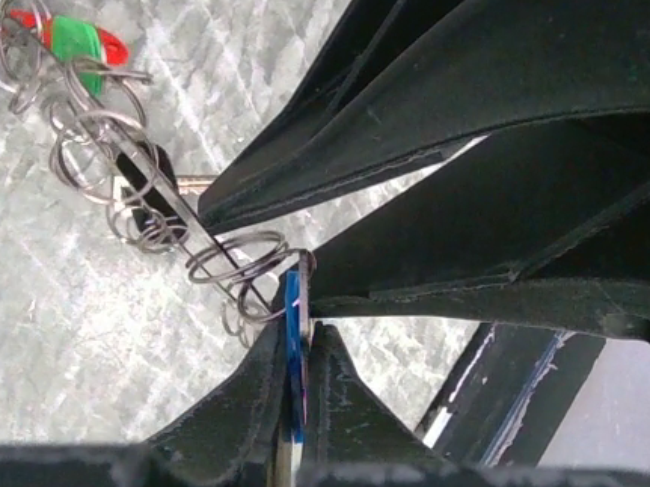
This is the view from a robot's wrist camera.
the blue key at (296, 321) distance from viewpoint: 125 mm
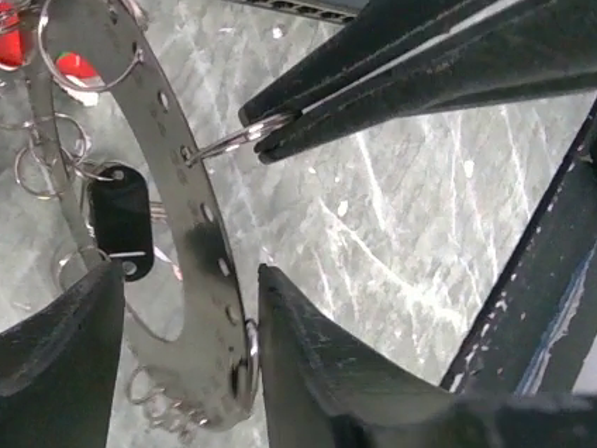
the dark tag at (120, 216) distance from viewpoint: 231 mm
